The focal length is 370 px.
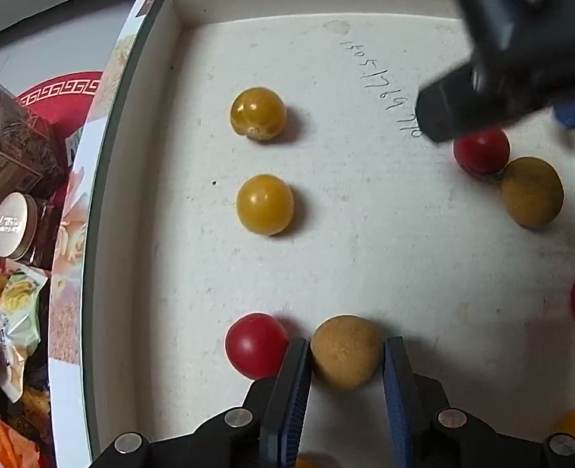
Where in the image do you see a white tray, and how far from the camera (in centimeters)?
[177, 44], 17.9 centimeters

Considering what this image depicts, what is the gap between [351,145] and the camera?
14.8 cm

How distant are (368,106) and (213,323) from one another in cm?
11.1

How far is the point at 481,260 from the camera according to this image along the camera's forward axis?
0.13 meters

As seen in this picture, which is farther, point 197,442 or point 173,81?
point 173,81

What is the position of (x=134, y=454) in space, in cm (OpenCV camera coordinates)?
(-3.6, 4.7, 6.6)

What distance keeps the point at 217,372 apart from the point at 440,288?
3.61 inches

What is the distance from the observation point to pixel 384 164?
0.14m

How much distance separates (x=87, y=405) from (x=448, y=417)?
116 mm

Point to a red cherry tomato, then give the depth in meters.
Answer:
(254, 345), 0.115 meters

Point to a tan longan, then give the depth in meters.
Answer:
(347, 351), 0.108 meters

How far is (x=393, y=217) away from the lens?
138 millimetres

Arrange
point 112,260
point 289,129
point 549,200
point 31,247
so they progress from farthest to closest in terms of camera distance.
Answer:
point 31,247 > point 289,129 > point 112,260 > point 549,200

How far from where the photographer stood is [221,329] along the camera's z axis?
137 millimetres

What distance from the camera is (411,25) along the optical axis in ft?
0.53

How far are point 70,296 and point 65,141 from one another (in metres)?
0.37

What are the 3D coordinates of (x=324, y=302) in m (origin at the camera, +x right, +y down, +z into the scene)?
(0.013, 0.025, 0.134)

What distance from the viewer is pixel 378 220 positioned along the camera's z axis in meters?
0.14

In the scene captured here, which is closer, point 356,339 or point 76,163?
point 356,339

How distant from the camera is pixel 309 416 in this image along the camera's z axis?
12.4 cm
